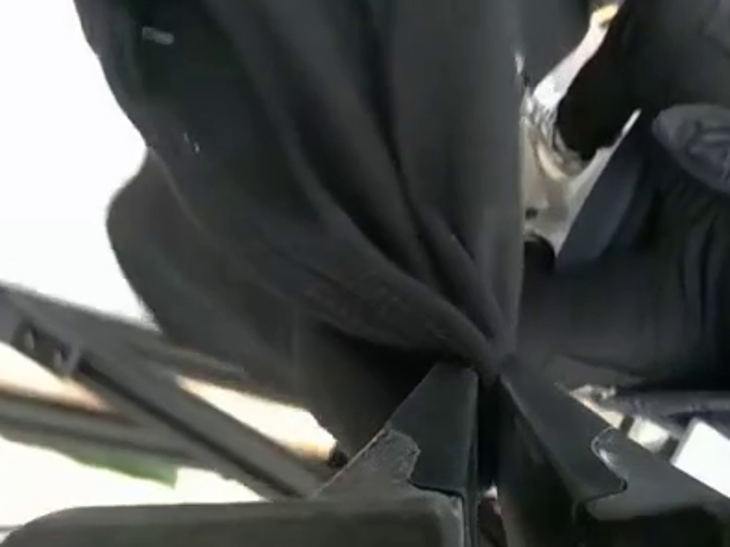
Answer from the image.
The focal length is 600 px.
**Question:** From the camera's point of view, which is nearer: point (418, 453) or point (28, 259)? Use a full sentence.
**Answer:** Between point (418, 453) and point (28, 259), the lens is nearest to point (418, 453).

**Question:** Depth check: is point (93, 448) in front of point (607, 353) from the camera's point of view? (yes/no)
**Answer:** yes

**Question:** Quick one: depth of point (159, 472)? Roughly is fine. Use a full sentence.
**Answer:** Point (159, 472) has a depth from the camera of 40 centimetres.

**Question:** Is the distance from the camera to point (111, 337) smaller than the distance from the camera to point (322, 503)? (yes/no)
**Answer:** no

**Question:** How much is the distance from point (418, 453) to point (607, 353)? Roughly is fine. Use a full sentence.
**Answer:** The 3D distance between point (418, 453) and point (607, 353) comes to 94 centimetres.

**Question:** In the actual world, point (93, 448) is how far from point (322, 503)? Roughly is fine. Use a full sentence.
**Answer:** The vector from point (93, 448) to point (322, 503) has a length of 38 centimetres.

